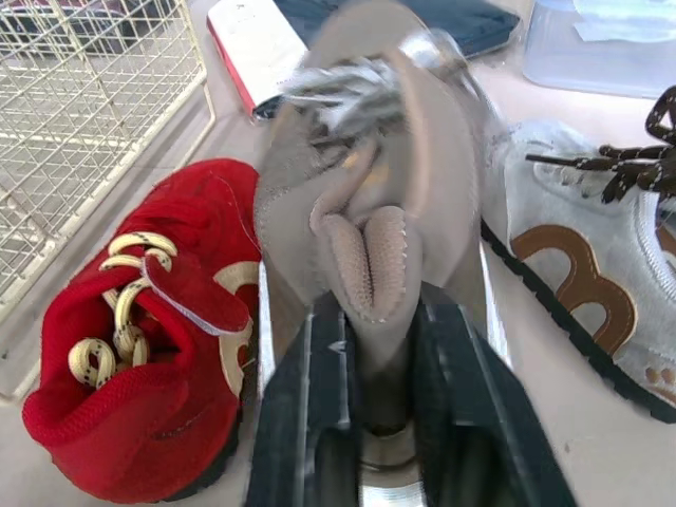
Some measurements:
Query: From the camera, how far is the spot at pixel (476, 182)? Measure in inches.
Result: 4
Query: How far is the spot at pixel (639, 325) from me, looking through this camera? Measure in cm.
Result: 15
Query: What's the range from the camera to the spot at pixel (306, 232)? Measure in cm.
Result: 11
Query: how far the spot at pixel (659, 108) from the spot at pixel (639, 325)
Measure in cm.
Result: 8
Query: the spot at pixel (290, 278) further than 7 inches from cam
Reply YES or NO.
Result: NO
